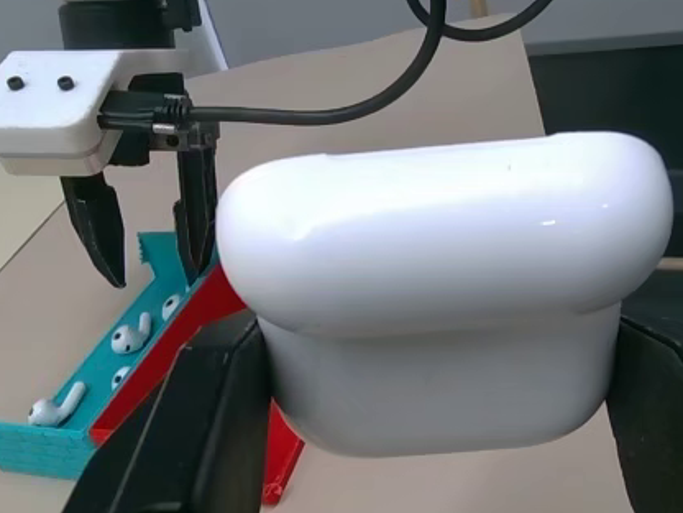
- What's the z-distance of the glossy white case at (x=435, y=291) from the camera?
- Somewhere near 0.07 metres.
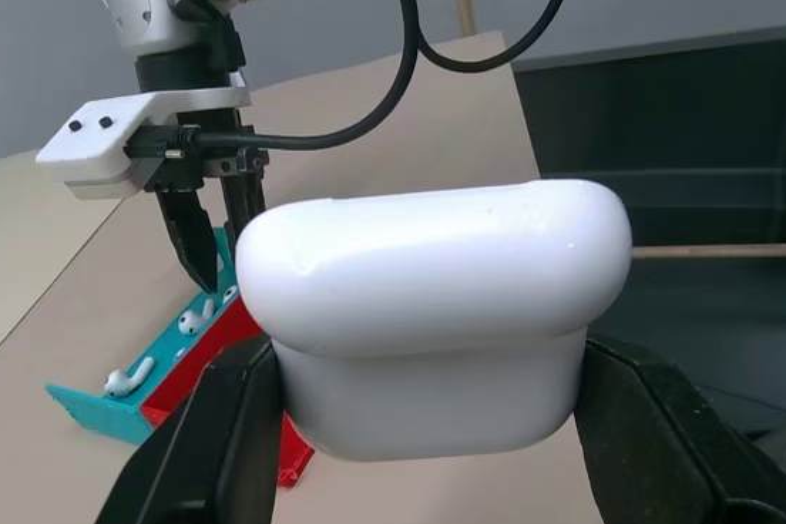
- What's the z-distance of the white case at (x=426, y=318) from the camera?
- Somewhere near 0.07 metres.
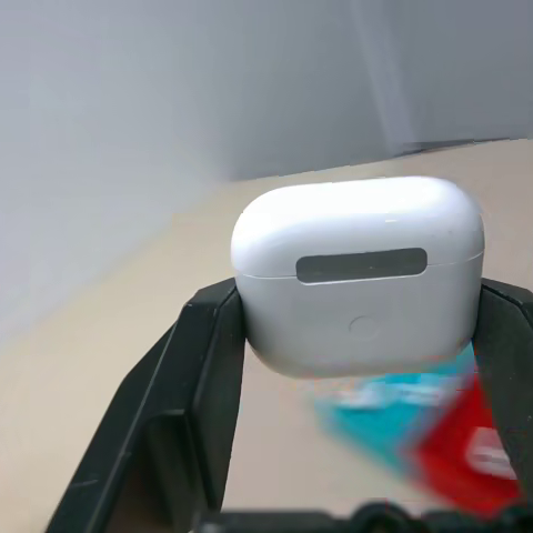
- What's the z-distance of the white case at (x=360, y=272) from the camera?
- Somewhere near 0.09 metres.
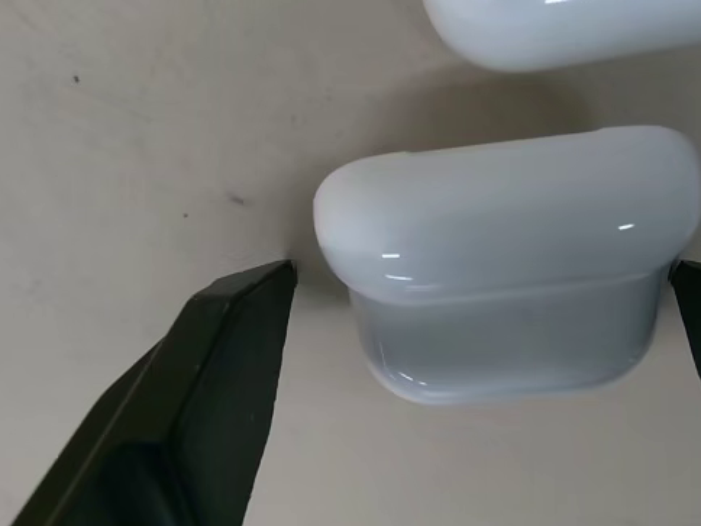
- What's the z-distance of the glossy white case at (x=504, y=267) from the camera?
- Somewhere near 0.07 metres.
